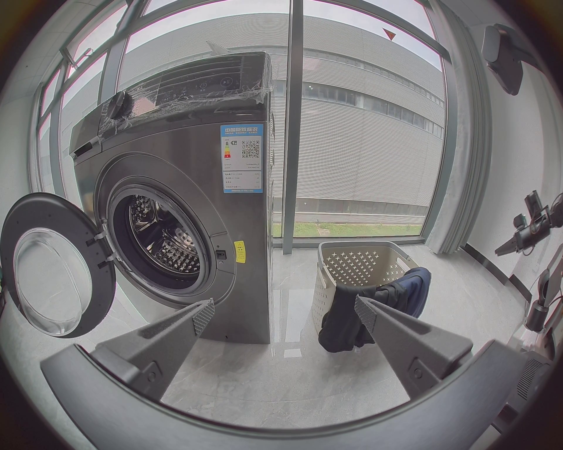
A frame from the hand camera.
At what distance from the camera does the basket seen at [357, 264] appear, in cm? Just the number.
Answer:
62.5
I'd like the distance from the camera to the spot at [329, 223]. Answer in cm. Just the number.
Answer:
114.8
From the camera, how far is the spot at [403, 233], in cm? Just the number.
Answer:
125.1
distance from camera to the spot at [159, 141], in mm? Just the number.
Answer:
197
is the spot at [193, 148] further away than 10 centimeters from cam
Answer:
yep
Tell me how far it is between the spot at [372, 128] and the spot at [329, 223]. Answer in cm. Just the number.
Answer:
75.2
